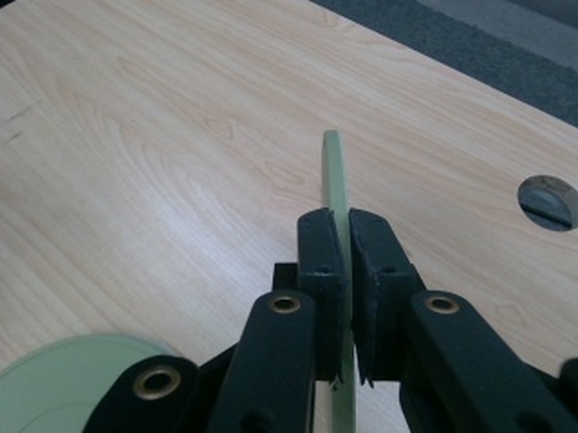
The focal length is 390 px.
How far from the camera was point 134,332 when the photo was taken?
10.05 inches

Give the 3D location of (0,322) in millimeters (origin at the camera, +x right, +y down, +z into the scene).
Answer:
(-188, 69, 263)

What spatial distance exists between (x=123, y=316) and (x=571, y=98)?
1330 millimetres

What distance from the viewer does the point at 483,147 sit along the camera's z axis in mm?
314

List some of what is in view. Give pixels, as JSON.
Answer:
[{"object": "held plate", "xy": [336, 181]}]

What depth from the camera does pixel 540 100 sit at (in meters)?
1.111

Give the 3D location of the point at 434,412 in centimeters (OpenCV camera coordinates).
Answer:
(2.4, 3.3, 6.4)

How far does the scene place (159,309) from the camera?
0.262 m

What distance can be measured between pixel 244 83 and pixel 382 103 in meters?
0.125

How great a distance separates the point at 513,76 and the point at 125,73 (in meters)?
1.184

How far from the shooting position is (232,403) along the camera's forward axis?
0.051 metres

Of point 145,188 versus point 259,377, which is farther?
point 145,188

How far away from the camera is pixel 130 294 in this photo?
0.268m

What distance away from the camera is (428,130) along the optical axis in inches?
12.77

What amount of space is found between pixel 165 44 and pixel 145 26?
0.038m

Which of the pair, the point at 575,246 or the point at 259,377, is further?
the point at 575,246

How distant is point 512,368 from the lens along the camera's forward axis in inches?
2.14

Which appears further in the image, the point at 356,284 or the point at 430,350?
the point at 356,284
